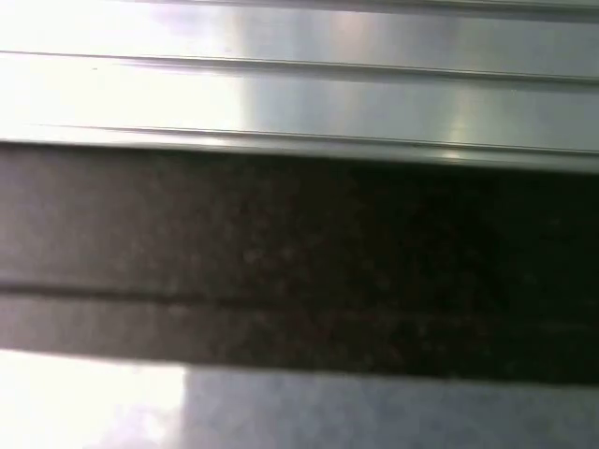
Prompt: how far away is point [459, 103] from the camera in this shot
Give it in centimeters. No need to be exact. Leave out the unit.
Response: 19

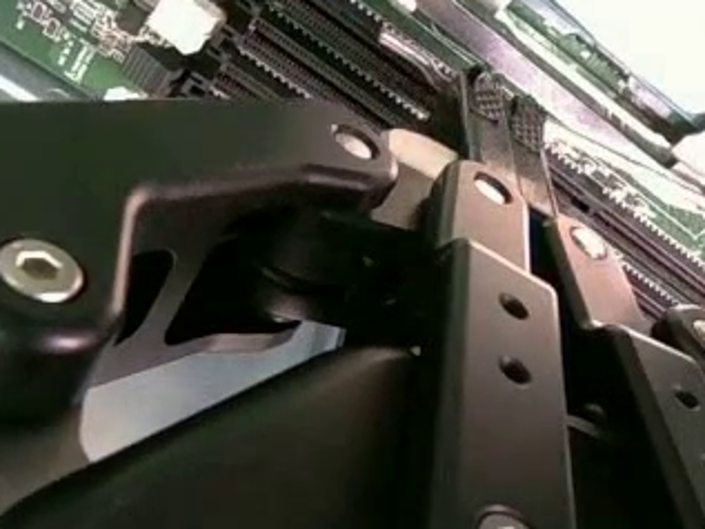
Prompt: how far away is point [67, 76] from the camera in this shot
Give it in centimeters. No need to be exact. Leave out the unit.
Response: 17

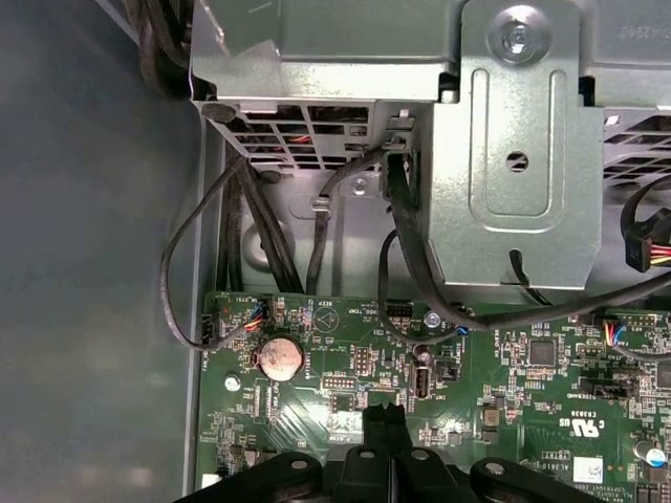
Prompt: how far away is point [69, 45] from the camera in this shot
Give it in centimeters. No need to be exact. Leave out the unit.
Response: 11

